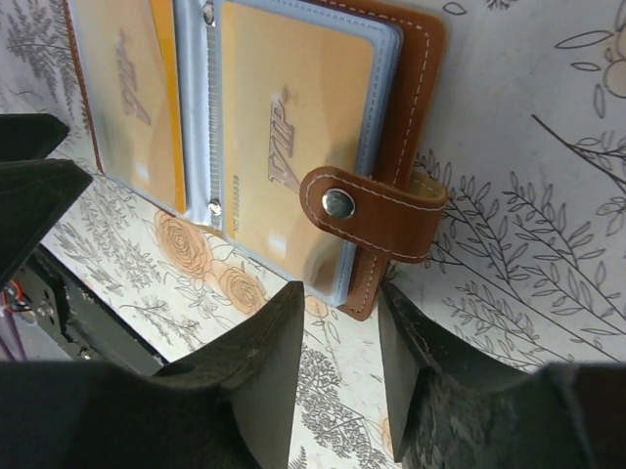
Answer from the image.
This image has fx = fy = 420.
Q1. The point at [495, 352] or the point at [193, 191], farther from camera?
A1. point at [193, 191]

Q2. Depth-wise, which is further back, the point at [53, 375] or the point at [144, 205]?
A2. point at [144, 205]

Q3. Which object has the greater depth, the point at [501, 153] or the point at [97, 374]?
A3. point at [501, 153]

